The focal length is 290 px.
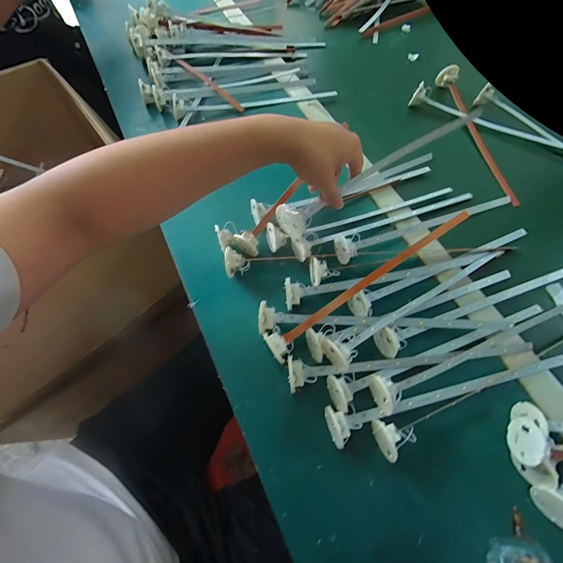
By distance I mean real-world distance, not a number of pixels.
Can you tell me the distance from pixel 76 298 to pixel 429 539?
0.555m

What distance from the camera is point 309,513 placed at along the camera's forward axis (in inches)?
11.09

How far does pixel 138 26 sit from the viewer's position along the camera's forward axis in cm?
58.9

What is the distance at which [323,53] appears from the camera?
24.36 inches

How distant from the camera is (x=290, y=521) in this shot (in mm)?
278

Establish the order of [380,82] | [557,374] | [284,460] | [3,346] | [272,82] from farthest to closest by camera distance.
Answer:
[380,82], [272,82], [3,346], [557,374], [284,460]

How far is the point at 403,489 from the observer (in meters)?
0.291

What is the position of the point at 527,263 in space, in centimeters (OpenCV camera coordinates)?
(34.0, -2.5, 40.1)

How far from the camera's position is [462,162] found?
48.2cm

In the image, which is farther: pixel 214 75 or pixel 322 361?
pixel 214 75

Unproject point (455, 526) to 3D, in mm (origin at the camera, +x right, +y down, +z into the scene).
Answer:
(167, 235, 277)

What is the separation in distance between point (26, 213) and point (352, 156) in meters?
0.304

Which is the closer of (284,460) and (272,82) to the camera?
(284,460)

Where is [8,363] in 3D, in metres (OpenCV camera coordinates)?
(-0.430, 0.129, 0.456)

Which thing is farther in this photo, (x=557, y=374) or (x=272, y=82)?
(x=272, y=82)

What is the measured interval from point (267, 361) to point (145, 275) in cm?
30.7

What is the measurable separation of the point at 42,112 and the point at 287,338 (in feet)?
2.649

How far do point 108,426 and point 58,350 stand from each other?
0.157 m

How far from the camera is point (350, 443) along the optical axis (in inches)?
11.93

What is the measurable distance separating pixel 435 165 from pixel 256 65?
395 millimetres

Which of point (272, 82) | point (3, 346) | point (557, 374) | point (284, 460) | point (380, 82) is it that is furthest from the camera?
point (380, 82)

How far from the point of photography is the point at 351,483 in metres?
0.291

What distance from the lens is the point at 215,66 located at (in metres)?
0.574
